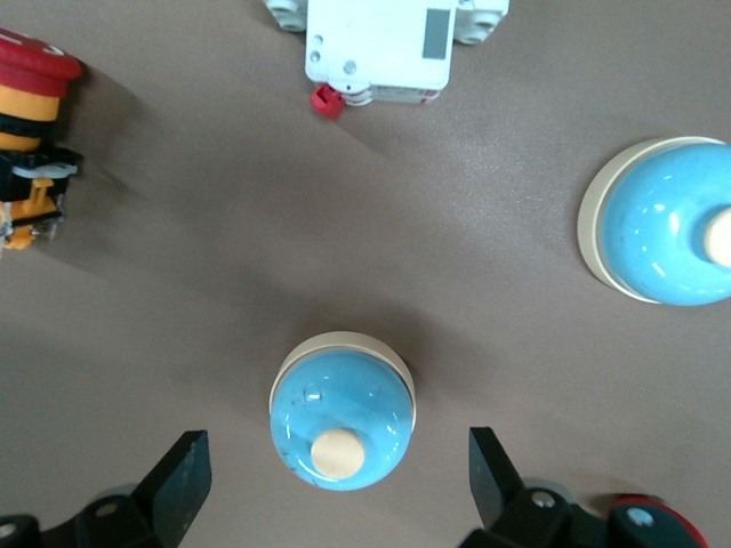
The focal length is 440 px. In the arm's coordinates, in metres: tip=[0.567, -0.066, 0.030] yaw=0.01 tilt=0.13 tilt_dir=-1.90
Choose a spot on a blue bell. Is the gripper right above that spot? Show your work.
Blue bell: at (343, 413)
Going straight down, the gripper lands at: (338, 436)
Gap right in the picture: about 0.002 m
Gap up in the picture: about 0.008 m
Picture right, in the arm's axes = (cos(yaw), sin(yaw)) = (cos(0.01), sin(0.01)) = (1.000, 0.010)
Picture up, in the arm's axes = (-sin(yaw), cos(yaw)) = (-0.010, 1.000)
Move = gap right * picture right + gap up * picture up = 0.002 * (1.000, 0.010) + 0.008 * (-0.010, 1.000) = (0.002, 0.008) m
New position = tip + move = (0.567, -0.066) + (0.002, 0.008) = (0.569, -0.058) m
Length of the move = sqrt(0.002^2 + 0.008^2) = 0.008 m
Lined up (within 0.02 m)? 0.008 < 0.02, so yes
